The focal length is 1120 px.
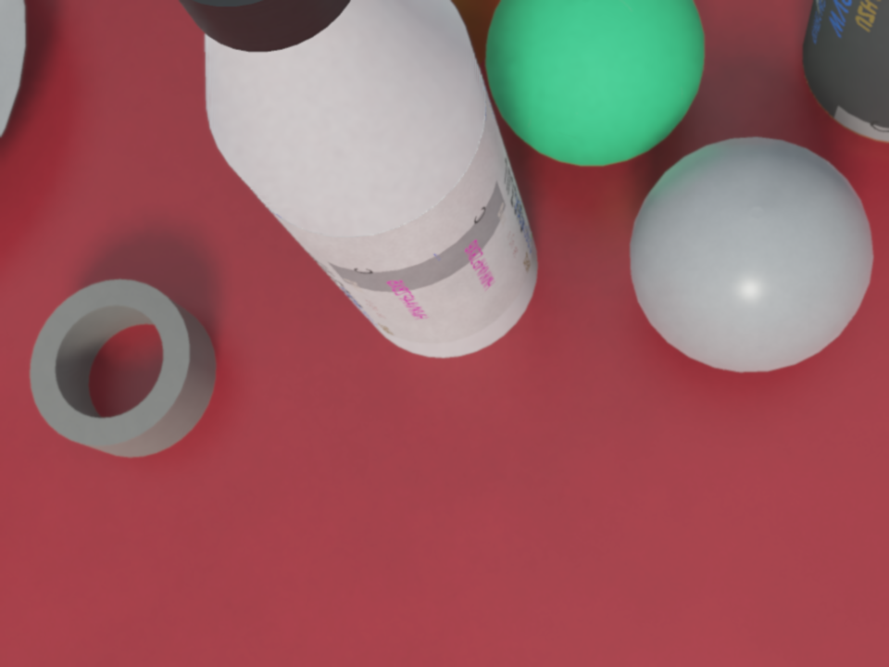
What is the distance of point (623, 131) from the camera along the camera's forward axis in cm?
27.7

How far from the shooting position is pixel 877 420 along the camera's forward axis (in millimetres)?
283

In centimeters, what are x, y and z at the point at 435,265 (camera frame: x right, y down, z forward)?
(-0.2, -1.5, 24.1)

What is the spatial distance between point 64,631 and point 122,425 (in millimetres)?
61

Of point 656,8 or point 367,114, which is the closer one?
point 367,114

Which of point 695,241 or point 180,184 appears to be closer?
point 695,241

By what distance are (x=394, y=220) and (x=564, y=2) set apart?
0.088m

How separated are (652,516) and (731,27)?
141 millimetres

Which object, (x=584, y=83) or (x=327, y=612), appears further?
(x=327, y=612)

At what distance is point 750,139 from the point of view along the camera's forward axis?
262mm

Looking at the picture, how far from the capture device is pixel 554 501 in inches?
11.53

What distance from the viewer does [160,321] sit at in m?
0.307

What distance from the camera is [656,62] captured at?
269mm

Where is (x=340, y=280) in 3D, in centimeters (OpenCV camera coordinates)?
(-2.4, -1.2, 25.5)

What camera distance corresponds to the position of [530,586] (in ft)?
0.946

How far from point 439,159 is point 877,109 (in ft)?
0.455

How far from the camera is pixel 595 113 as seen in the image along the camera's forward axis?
0.273m
